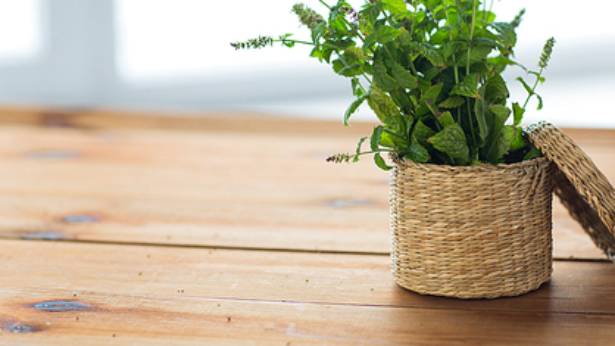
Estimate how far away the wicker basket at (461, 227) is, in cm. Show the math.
Edges: (389, 227), (552, 227)
Actual size ≈ 10.8 cm
Apparent size = 552 - 389 = 163 px
Focal length ≈ 1990 px
Distance from the camera = focal length · actual size / apparent size = 1990 · 10.8 / 163 = 131.9 cm
